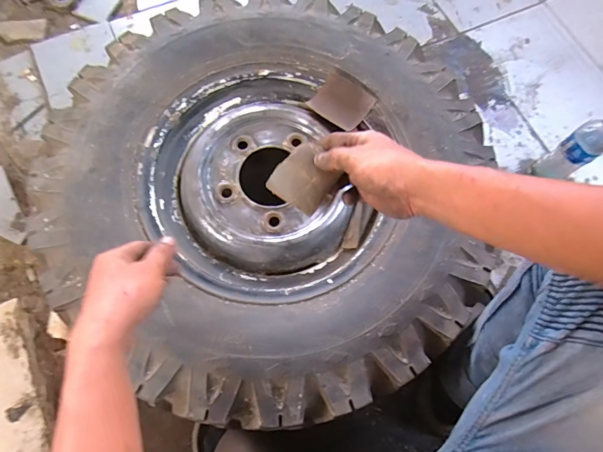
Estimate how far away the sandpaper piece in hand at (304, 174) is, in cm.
43.7
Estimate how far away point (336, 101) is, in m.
0.700
